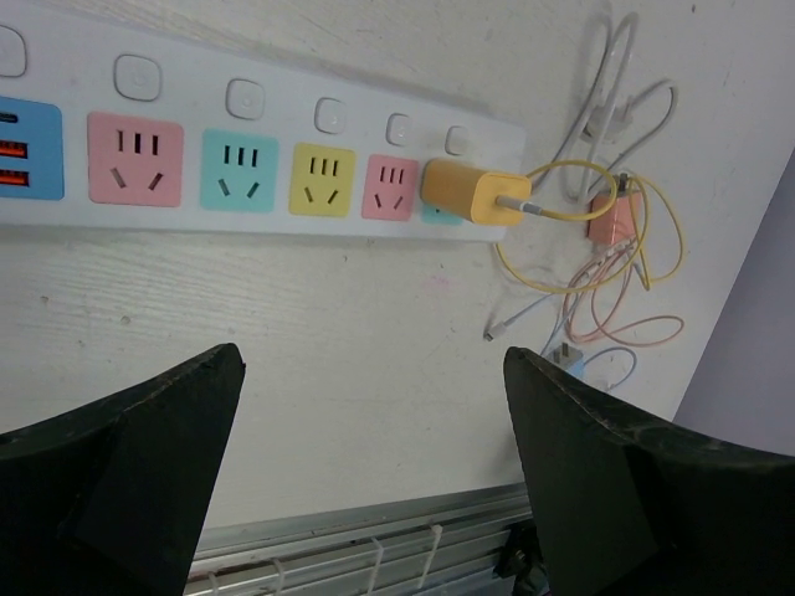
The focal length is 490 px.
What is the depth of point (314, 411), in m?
0.326
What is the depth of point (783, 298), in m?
0.691
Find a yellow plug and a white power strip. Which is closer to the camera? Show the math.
Yellow plug: at (462, 189), depth ≈ 24.9 cm
White power strip: at (158, 133), depth ≈ 19.2 cm
Compare the depths: 19.2 < 24.9
Closer to the camera: white power strip
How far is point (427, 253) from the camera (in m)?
0.338
